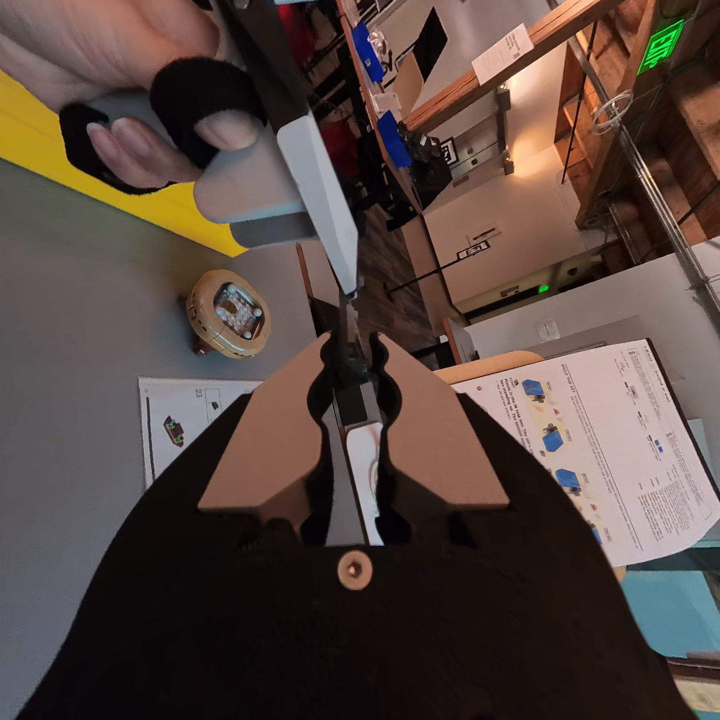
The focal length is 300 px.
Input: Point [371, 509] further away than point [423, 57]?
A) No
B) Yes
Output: A) No
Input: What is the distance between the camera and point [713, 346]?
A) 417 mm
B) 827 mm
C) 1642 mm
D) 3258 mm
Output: D) 3258 mm
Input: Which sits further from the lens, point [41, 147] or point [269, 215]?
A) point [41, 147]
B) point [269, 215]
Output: A) point [41, 147]
